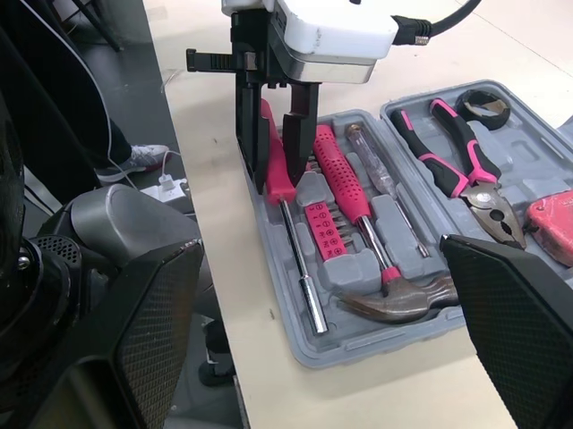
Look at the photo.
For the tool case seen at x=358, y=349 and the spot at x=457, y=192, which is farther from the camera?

the spot at x=457, y=192

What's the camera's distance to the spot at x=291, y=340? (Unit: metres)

~0.20 metres

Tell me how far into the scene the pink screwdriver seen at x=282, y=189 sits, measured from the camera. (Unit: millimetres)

~233 millimetres

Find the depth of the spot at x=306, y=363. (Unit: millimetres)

~192 millimetres

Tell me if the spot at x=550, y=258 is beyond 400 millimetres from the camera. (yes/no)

no

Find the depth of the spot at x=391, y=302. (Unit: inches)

~8 inches

